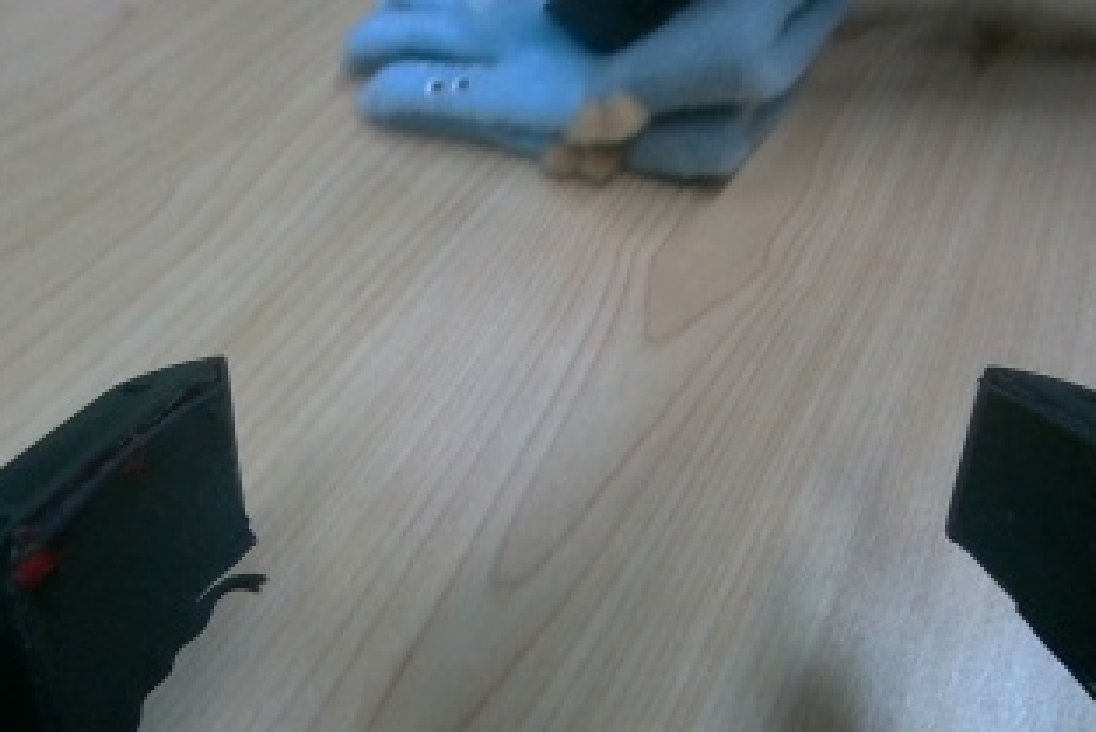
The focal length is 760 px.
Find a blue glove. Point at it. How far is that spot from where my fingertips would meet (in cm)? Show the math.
Where the fingertips would meet: at (594, 412), depth ≈ 11.2 cm
Blue glove: at (663, 110), depth ≈ 17.4 cm
Ahead = object depth - fingertip depth = 17.4 - 11.2 = 6.2 cm
Right of the fingertips ≈ 2.2 cm
Down from the fingertips ≈ -6.6 cm
Distance = √(ahead² + right² + down²) = √(6.2² + 2.2² + (-6.6)²) = 9.3 cm
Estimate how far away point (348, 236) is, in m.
0.179
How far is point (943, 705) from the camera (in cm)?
10.7
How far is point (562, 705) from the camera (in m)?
0.110
